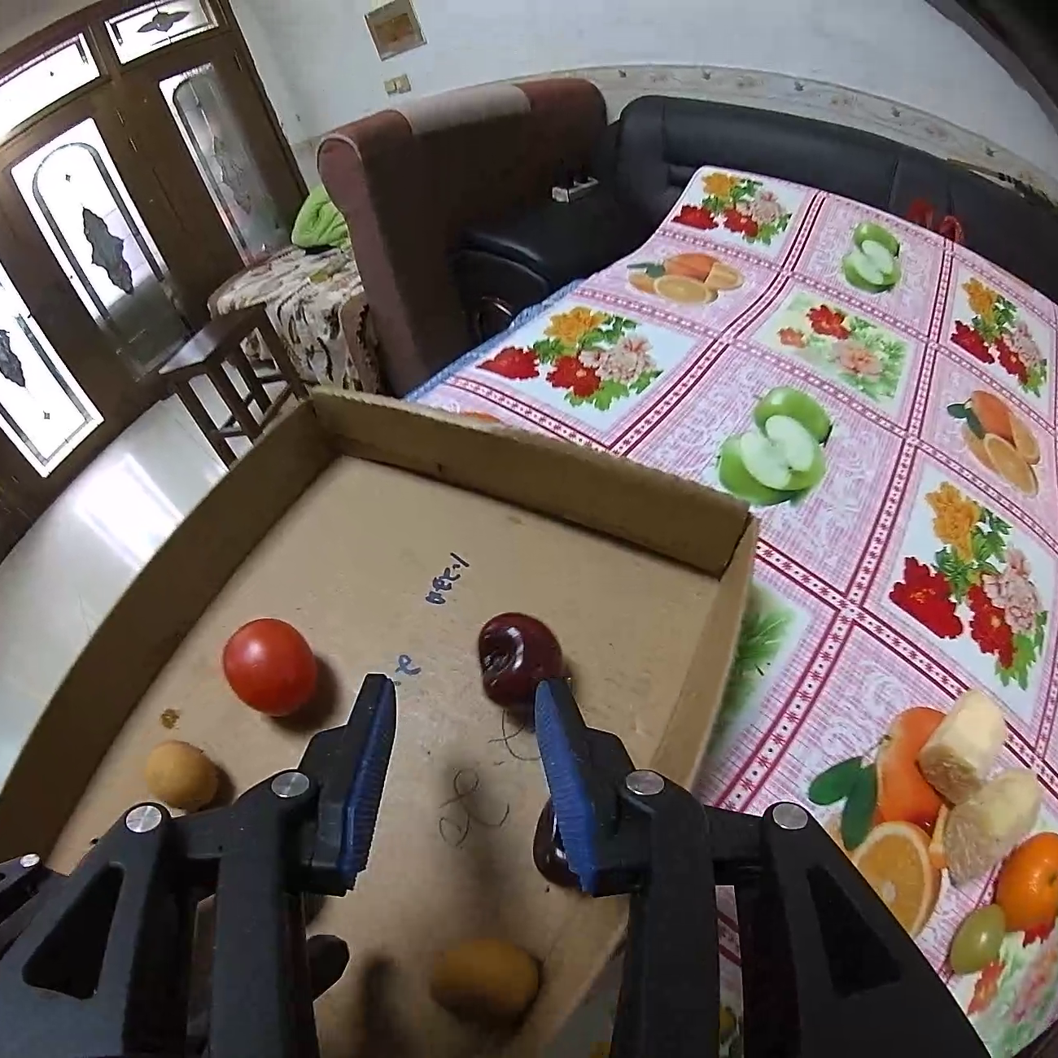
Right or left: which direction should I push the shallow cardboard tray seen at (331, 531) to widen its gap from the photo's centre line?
Left
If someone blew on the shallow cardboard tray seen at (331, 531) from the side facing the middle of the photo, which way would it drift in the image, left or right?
Left
